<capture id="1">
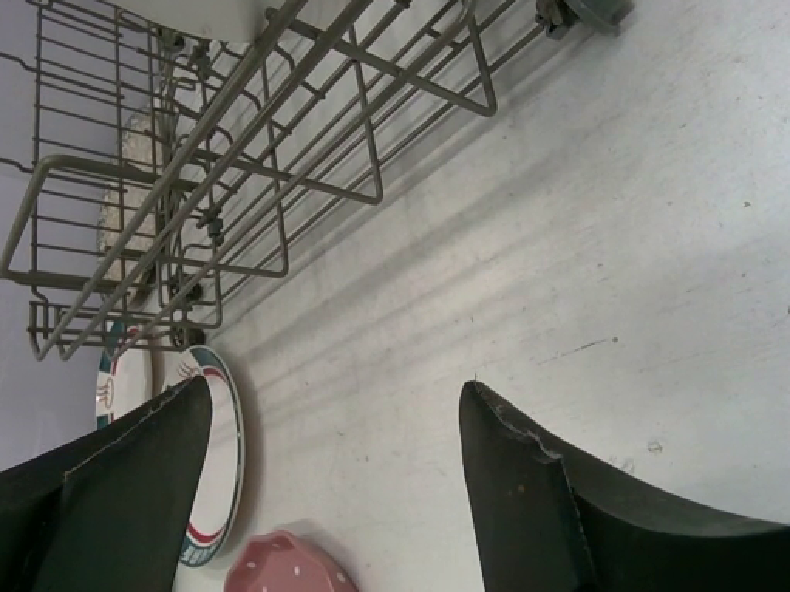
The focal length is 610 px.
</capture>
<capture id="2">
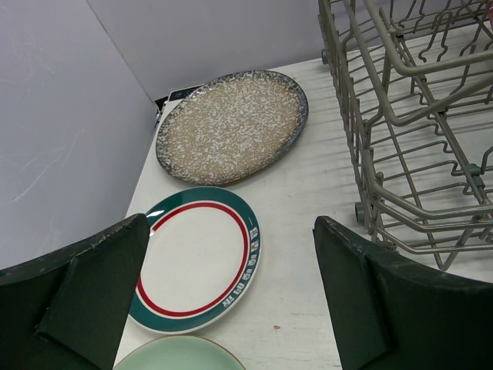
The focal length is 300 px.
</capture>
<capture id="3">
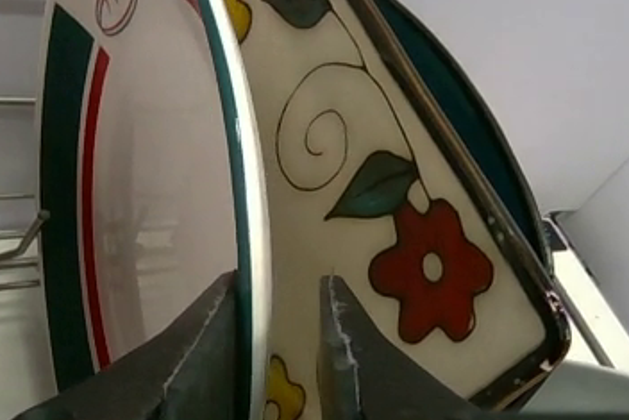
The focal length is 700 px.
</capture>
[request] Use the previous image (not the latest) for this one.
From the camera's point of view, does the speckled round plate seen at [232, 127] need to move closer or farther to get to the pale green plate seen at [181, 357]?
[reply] closer
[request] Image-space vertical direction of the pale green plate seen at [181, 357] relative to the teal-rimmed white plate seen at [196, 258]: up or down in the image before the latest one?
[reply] down
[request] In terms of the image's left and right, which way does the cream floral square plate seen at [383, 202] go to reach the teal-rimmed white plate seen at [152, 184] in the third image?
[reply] left
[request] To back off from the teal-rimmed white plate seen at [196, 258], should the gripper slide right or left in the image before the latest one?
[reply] right
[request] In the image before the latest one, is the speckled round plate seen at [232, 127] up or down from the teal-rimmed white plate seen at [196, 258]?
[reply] up
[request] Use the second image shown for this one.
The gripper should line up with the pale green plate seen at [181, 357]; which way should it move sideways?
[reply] left
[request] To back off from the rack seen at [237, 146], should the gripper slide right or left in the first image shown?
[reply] right
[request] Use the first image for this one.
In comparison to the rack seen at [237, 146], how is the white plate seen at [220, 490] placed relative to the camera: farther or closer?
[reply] farther
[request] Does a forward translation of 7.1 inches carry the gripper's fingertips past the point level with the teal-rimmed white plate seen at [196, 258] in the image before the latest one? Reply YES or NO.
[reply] YES
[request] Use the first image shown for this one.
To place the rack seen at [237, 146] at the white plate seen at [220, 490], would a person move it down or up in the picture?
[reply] down
